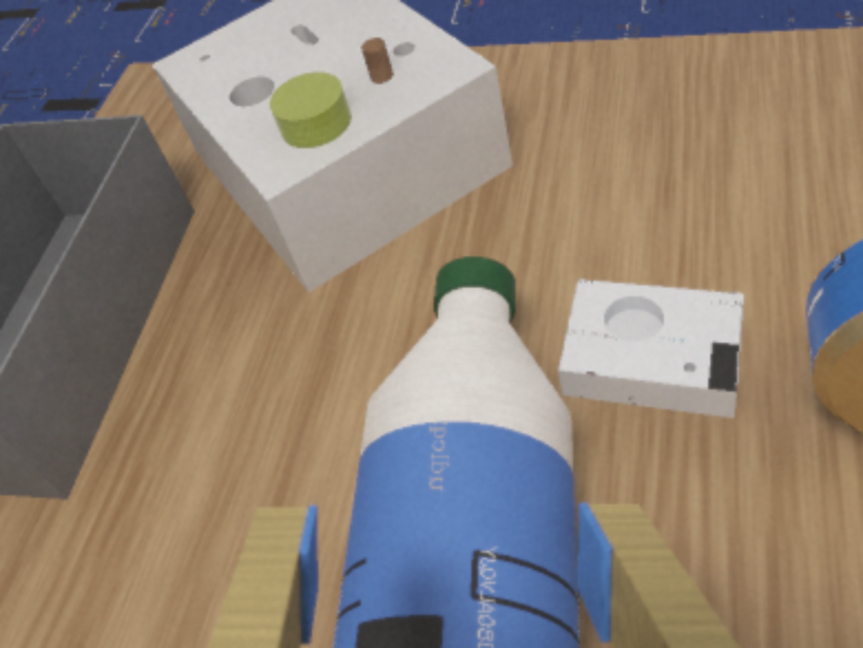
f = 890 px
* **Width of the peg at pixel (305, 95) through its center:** 3.2 cm
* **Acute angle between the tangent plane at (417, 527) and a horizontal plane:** 10°
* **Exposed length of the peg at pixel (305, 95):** 1.5 cm
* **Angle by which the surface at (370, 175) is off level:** 90°
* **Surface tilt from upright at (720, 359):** 90°
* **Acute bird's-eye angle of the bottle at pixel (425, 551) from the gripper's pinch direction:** 83°
